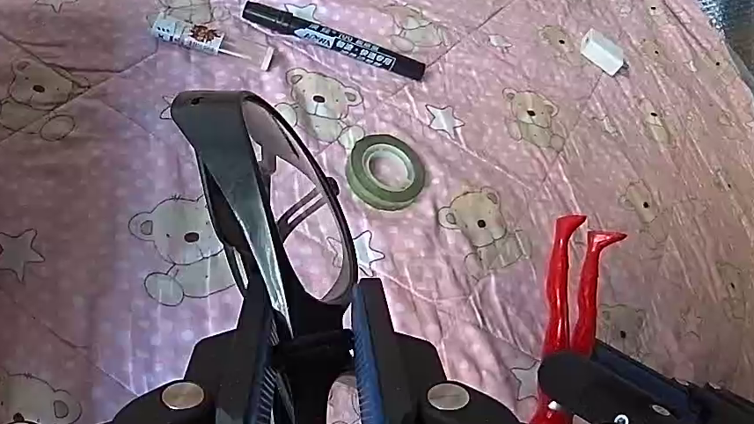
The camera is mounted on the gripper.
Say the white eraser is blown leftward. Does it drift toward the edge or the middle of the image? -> the middle
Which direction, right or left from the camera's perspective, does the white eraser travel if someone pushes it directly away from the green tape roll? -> right
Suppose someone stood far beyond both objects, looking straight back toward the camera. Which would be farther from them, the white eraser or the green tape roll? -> the green tape roll
